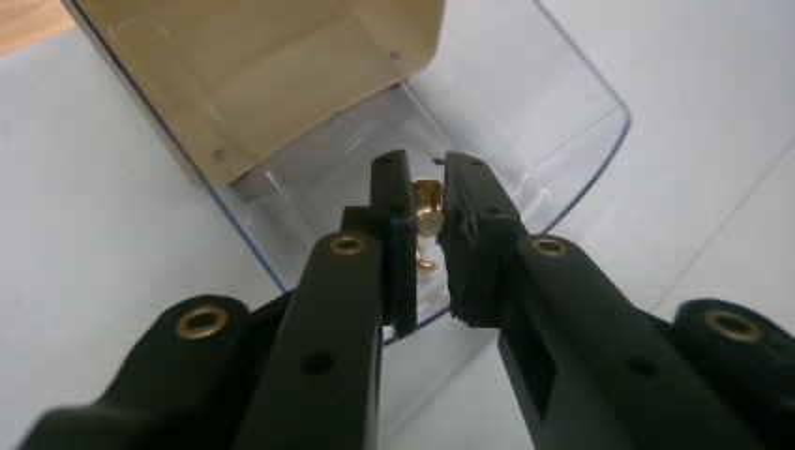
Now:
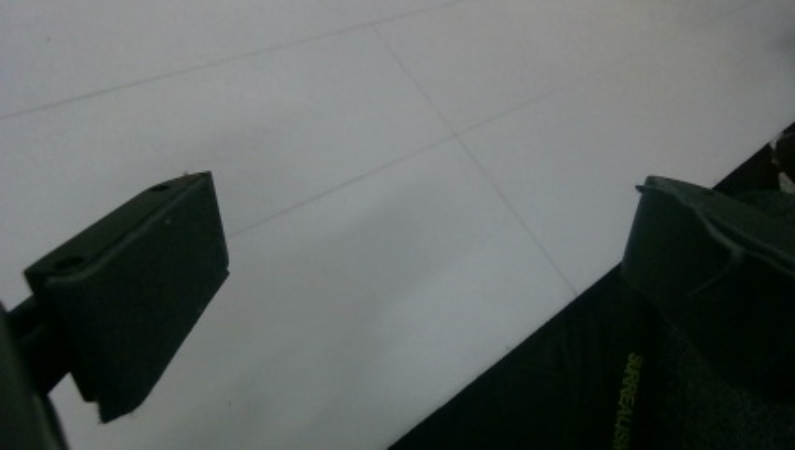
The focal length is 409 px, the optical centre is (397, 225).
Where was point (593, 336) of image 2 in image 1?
out of view
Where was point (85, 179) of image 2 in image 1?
out of view
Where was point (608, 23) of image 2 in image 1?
out of view
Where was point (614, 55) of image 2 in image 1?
out of view
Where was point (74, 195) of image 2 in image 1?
out of view
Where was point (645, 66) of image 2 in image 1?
out of view
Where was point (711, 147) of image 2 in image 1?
out of view
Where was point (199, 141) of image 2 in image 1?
out of view
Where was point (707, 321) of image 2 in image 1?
on the gripper
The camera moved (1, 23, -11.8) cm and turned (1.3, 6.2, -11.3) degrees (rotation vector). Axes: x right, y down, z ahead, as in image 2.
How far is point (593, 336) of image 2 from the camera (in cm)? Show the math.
In image 1: out of view, so can't triangulate
Depth by eye ≈ 19.8 cm
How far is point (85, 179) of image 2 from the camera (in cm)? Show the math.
In image 1: out of view, so can't triangulate
Depth by eye ≈ 16.9 cm
